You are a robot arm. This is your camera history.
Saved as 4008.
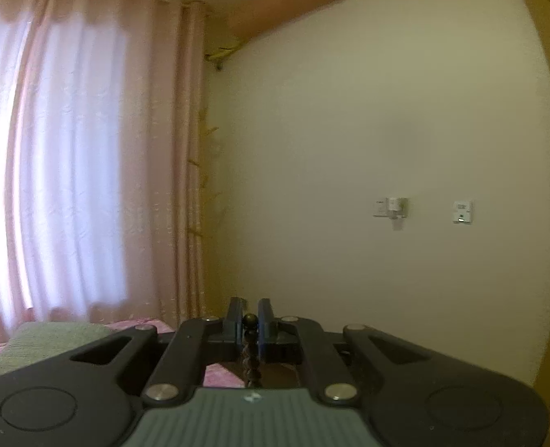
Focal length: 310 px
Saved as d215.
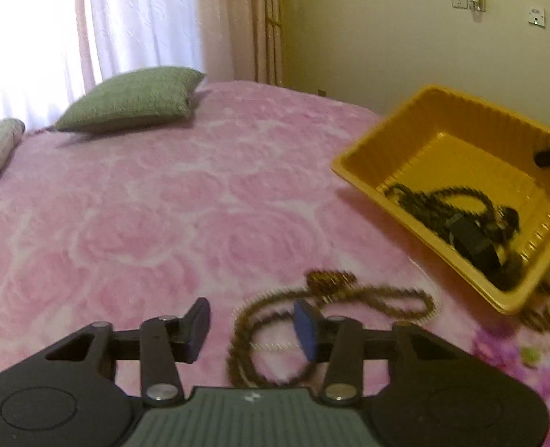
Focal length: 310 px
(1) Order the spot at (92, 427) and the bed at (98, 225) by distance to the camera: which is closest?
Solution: The spot at (92, 427).
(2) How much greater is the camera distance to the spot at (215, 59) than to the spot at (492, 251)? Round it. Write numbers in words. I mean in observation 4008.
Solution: One hundred fifteen centimetres.
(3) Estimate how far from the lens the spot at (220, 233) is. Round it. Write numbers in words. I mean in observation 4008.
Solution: Two hundred twenty-one centimetres.
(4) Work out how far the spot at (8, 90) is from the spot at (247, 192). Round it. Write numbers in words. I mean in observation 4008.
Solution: One hundred sixty-six centimetres.
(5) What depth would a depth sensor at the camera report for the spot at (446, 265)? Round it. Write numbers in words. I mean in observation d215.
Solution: Twenty-six centimetres.
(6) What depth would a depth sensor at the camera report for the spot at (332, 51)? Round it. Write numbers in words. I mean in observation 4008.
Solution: One hundred forty-three centimetres.
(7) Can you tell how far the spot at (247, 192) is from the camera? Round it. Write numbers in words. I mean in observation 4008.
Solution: One hundred ninety-eight centimetres.
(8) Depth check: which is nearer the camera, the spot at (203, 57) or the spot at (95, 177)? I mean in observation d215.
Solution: The spot at (95, 177).
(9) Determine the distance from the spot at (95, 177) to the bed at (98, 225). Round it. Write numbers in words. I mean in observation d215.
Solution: Twenty centimetres.
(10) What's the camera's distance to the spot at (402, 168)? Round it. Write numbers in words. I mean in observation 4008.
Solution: One hundred twenty-five centimetres.
